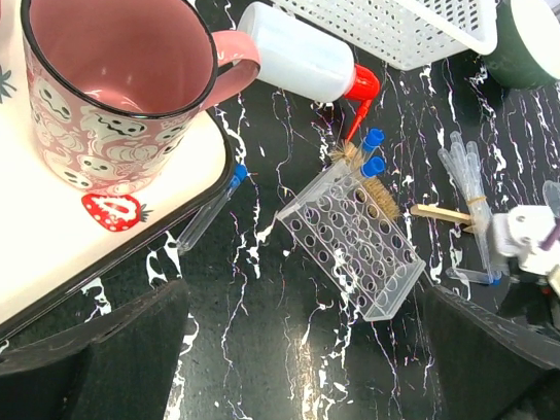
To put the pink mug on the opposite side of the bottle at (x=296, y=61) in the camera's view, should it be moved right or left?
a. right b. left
a
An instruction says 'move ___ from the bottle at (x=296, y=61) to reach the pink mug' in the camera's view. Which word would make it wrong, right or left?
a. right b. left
a
